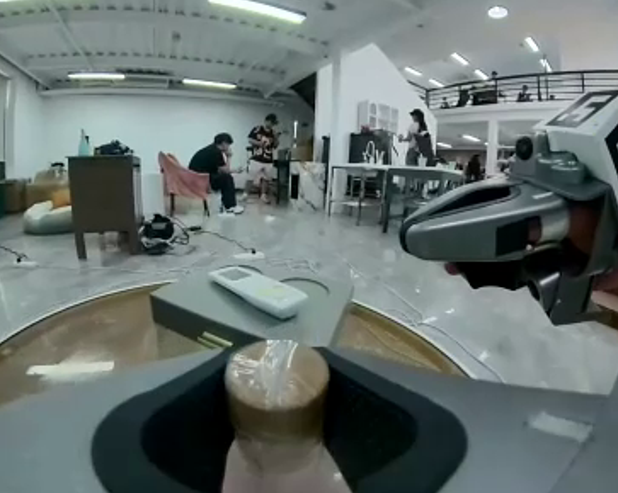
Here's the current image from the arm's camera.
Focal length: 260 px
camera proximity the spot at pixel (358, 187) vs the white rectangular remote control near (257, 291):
The white rectangular remote control near (257, 291)
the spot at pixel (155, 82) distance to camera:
4.3 meters
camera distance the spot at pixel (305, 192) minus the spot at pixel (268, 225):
1.3 meters
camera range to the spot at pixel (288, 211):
4.1 meters
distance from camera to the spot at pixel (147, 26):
2.6 meters
